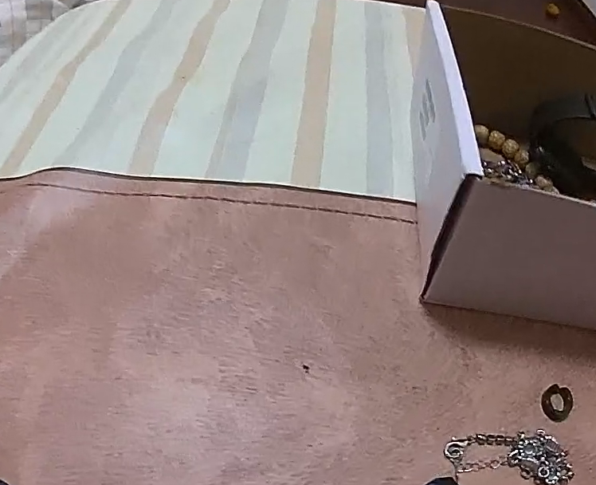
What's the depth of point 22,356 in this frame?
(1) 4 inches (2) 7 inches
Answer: 2
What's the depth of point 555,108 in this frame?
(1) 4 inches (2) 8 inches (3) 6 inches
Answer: 2
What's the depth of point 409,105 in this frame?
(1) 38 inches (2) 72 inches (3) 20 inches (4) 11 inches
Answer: 4
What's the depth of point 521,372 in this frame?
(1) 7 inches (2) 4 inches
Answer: 1
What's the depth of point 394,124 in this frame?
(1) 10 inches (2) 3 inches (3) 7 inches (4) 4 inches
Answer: 1
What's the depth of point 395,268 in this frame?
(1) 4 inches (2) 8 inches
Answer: 2
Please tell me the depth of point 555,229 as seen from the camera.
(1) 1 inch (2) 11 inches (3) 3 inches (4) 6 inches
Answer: 4
